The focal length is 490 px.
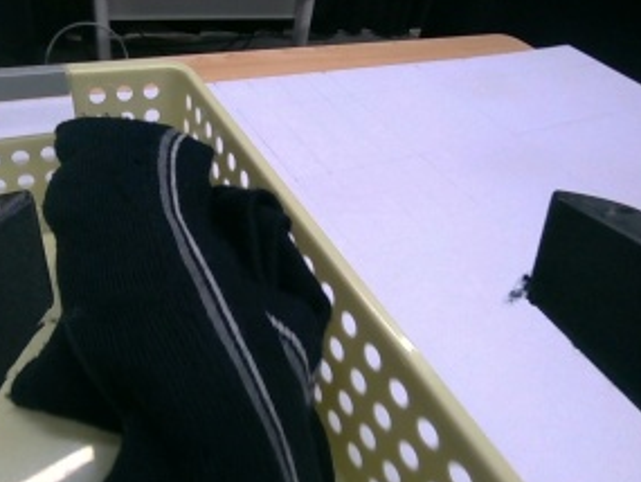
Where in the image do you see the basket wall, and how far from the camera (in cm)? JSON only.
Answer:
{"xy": [374, 363], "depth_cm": 17.7}

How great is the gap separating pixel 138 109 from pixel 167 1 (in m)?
1.564

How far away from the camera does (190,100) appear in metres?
0.272

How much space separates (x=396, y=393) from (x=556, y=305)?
9.1 cm

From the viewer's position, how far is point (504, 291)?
319 mm

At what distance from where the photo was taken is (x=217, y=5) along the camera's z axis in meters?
1.705

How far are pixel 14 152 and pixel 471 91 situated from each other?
1.470ft

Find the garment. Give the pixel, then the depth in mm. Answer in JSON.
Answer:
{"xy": [174, 307], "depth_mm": 145}

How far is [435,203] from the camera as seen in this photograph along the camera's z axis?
0.372 m

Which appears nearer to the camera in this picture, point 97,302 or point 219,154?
point 97,302

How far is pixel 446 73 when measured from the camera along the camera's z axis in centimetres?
56.4

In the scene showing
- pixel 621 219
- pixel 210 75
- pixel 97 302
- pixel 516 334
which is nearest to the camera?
pixel 621 219

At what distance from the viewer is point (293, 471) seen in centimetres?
13.2

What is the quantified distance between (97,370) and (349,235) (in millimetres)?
209

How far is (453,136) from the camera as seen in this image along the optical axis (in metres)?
0.456

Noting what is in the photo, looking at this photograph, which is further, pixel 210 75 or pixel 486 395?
pixel 210 75

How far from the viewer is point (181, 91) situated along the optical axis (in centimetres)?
27.5

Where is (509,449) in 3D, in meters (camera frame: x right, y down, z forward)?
(0.088, 0.098, 0.241)

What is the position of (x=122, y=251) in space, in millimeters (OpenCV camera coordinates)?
(-66, 3, 157)
